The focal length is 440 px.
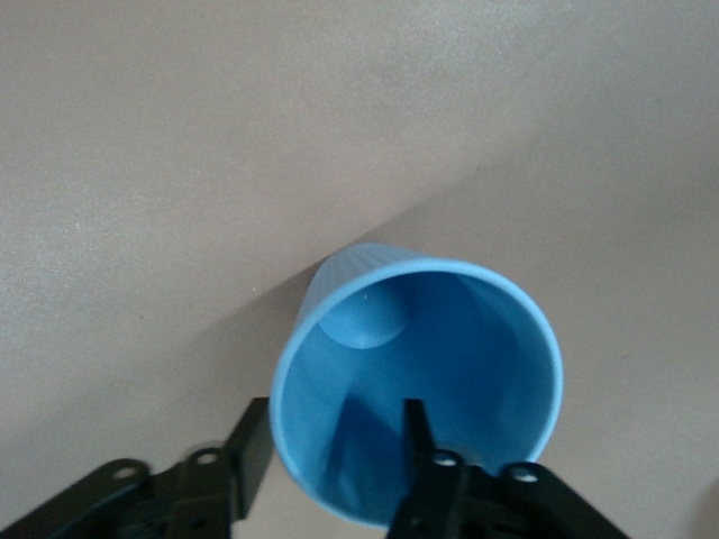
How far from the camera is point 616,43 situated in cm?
20.7

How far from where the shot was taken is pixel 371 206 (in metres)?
0.208

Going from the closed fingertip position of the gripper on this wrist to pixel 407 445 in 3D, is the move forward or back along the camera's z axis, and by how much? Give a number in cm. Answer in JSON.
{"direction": "back", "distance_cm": 2.6}

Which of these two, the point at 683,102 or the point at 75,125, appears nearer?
the point at 75,125

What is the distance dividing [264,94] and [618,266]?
7.96 inches

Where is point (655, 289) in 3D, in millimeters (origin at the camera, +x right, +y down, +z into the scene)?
(164, 8, 242)

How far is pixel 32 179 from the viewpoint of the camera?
184 mm

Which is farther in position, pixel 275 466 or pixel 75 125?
pixel 275 466

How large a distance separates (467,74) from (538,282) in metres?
0.111

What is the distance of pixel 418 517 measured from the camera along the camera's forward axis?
0.086 meters

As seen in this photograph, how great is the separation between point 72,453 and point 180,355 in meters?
0.075

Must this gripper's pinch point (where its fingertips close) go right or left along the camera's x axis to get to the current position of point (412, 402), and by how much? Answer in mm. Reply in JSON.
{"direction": "right", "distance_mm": 28}

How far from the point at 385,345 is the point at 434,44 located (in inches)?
5.63

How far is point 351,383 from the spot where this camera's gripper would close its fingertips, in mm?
32

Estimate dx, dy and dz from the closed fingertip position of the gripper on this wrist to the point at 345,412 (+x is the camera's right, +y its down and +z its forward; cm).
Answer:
(0.3, -0.7, 0.8)

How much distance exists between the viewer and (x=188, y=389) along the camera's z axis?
0.216 meters

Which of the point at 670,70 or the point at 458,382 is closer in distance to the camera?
the point at 458,382

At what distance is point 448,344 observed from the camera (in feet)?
0.627

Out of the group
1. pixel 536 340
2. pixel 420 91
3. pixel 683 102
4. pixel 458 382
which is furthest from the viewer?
pixel 683 102

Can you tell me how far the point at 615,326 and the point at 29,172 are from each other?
29.9 cm

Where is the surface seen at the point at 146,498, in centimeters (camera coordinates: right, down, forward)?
(-5.3, 5.5, 10.5)

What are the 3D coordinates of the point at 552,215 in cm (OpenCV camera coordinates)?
(9.7, -3.0, 22.3)

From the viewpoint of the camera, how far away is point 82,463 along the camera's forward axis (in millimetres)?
217

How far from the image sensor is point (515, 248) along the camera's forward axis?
224 mm

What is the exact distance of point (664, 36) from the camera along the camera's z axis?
8.26 inches

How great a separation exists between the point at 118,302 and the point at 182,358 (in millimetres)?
39

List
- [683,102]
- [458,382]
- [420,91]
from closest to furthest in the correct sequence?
[458,382]
[420,91]
[683,102]
